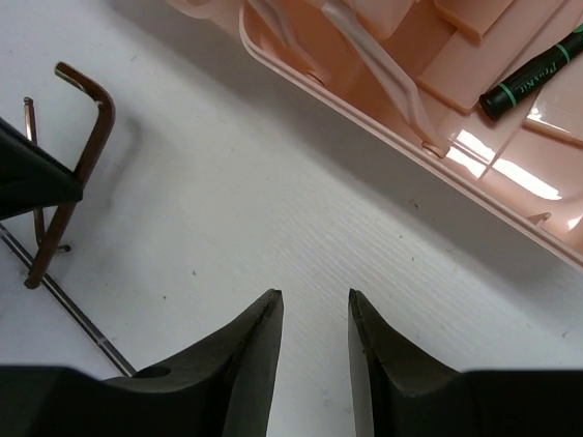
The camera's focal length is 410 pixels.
Query: how much to nudge the hand left or right for the dark-handled precision screwdriver seen at (549, 64)
[cm] Return JSON. Positive means right.
Result: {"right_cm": 12.9}
Query: Still short of the dark-handled precision screwdriver seen at (549, 64) after the jaws advance 30 cm straight ahead? Return JSON.
Result: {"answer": false}
